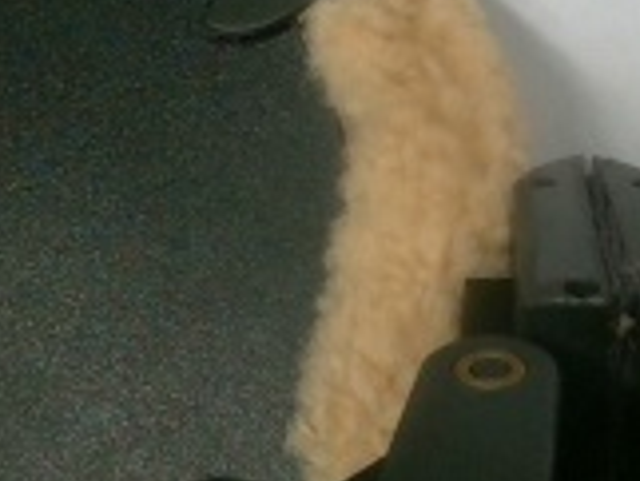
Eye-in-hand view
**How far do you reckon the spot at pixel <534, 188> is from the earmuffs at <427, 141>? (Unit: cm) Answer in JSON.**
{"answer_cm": 1.4}

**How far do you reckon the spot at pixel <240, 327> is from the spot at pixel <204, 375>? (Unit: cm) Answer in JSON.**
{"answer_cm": 0.7}

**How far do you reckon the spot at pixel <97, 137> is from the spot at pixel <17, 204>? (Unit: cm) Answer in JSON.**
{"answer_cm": 1.2}

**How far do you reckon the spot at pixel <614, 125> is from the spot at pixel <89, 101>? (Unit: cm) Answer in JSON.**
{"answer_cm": 6.9}

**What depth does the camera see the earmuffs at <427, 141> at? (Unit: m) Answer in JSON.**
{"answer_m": 0.097}

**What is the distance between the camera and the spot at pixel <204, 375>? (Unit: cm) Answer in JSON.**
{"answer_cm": 10.2}

